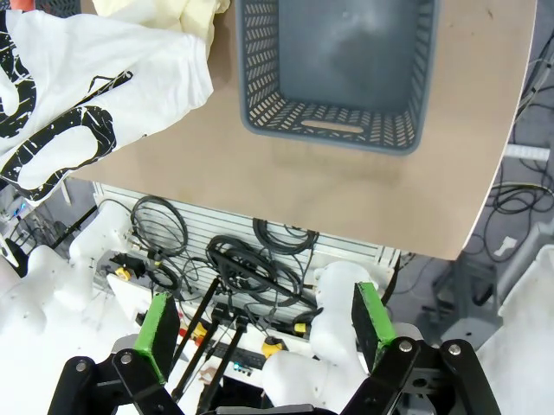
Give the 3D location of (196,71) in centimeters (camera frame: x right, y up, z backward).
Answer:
(-11.4, 20.6, -40.9)

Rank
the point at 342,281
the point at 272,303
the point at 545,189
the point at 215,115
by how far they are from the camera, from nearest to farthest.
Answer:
the point at 215,115 < the point at 342,281 < the point at 272,303 < the point at 545,189

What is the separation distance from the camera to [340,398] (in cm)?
56.7

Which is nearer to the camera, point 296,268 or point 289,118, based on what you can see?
point 289,118

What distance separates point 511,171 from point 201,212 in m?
1.380

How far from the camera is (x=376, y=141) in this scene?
1.204 feet

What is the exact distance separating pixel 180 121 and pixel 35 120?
13.74 inches

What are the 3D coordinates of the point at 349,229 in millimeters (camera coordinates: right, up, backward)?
(140, -28, -599)

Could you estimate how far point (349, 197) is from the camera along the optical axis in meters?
0.557

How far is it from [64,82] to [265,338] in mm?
1048

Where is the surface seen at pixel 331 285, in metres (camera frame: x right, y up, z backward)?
(0.141, -0.183, -0.798)

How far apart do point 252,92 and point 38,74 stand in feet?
0.859

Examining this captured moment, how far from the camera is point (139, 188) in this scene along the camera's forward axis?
0.734 m

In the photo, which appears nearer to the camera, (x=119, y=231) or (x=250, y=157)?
(x=250, y=157)

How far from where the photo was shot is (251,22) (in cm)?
33.7

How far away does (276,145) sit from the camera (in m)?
0.543

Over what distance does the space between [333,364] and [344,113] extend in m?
0.538

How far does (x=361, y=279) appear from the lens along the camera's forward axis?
80.7cm

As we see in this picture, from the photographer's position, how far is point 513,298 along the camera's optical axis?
138.5 cm

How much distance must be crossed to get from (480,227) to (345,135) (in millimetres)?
1443

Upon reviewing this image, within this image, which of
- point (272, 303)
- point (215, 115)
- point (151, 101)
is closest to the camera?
point (151, 101)

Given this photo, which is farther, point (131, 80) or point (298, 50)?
point (298, 50)

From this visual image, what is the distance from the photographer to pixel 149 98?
1.210 ft
